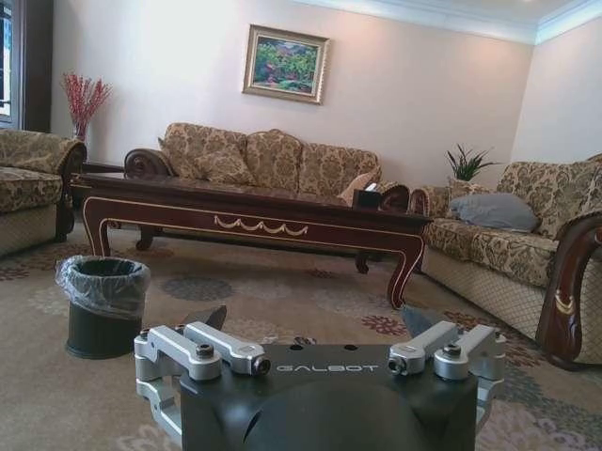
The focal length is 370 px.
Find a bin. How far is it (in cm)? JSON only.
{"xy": [102, 304], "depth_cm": 109.7}
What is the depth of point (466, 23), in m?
3.769
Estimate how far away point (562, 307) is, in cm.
147.4
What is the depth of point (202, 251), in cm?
263.1
